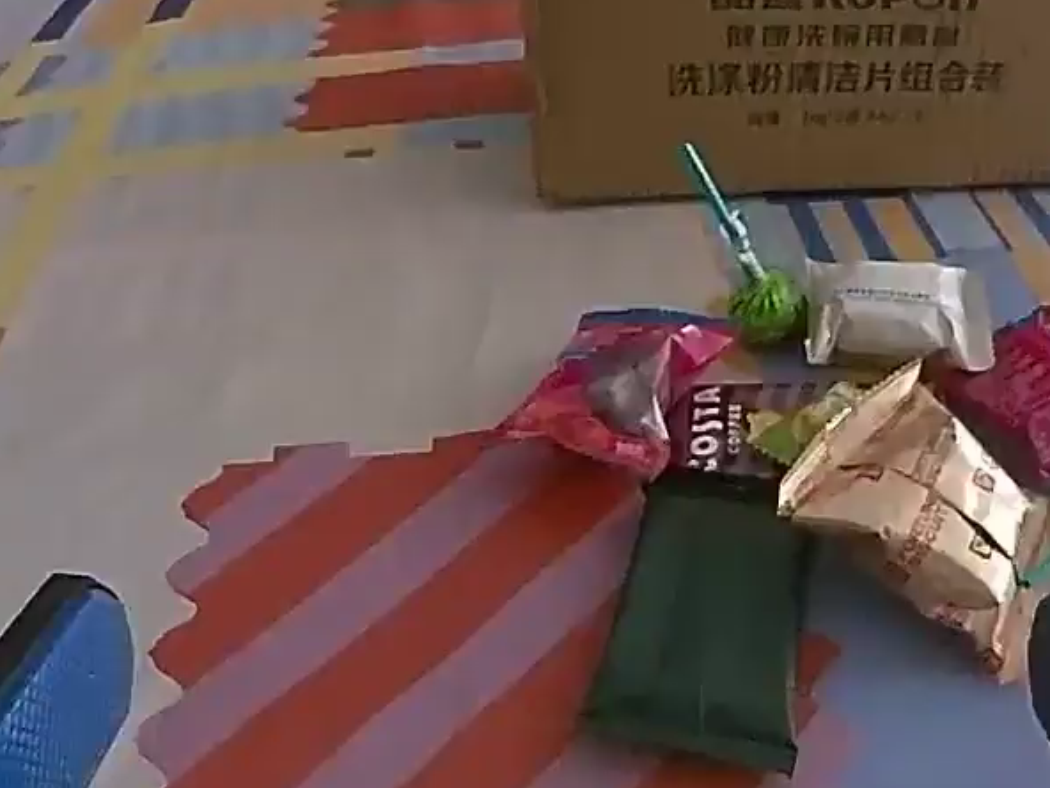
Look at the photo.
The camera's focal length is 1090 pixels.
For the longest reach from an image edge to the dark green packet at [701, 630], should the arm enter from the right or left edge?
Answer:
Left.
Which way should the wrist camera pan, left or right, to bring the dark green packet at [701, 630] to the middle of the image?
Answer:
Right.
